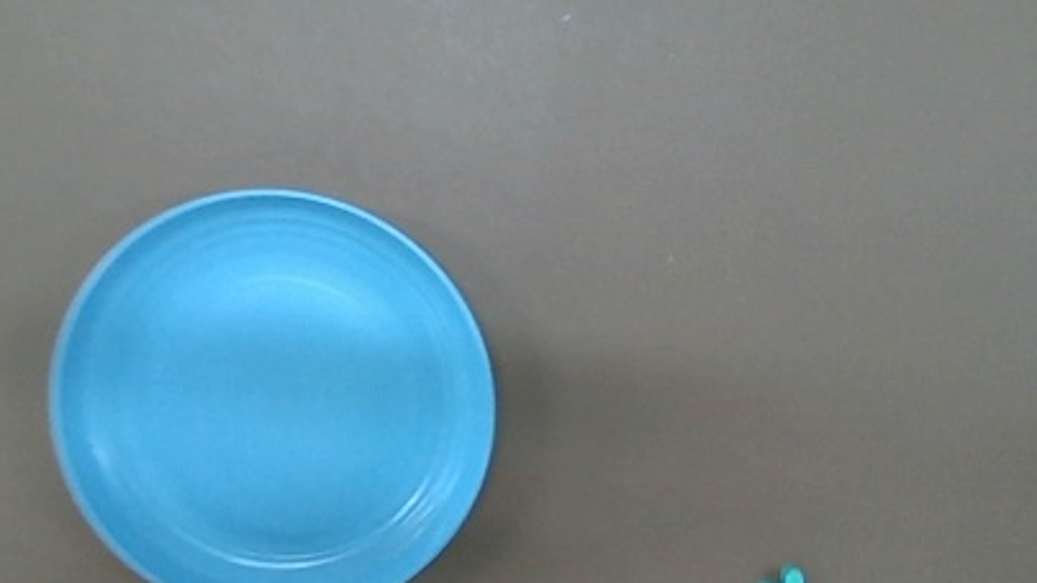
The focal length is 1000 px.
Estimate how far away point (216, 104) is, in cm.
44.6
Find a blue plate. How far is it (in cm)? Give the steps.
Position in the image: (275, 394)
Endpoints: (50, 404), (494, 404)
Apparent size = 494 - 50 = 444 px
Real size ≈ 19.9 cm
Depth = focal length × real size / apparent size = 1000 × 19.9 / 444 = 44.8 cm
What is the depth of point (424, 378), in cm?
45.7
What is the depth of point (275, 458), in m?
0.469
